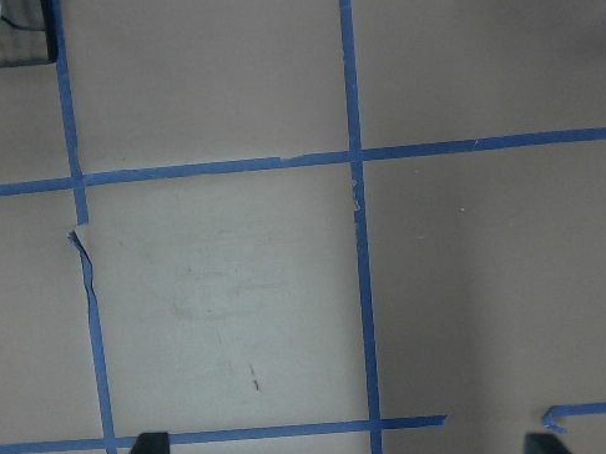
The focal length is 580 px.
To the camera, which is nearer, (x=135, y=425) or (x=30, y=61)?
(x=30, y=61)

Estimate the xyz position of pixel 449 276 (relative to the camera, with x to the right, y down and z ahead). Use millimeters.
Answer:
(127, 43, 501)

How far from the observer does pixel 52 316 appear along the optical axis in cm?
51.4

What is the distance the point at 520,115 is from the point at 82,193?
1.244ft

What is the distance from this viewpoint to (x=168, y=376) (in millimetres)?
518

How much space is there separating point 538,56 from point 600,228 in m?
0.155

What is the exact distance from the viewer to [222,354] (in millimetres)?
514

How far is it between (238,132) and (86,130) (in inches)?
5.16

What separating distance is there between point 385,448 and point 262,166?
0.906 ft

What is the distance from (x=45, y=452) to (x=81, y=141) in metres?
0.288

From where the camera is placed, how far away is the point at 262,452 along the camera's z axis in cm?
52.3

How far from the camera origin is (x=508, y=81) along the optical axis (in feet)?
1.581

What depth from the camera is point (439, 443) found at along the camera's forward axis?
20.36 inches

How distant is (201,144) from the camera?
0.494 metres

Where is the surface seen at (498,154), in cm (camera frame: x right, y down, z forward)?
(16.5, -6.2, 48.8)

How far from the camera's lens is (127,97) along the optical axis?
492 millimetres

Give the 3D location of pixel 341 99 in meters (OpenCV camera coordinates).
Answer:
(0.032, -0.108, 0.487)

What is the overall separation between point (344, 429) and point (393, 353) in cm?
8.3

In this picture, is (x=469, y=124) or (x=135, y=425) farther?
(x=135, y=425)

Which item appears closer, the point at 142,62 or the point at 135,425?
the point at 142,62

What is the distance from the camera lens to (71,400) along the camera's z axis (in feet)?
1.714
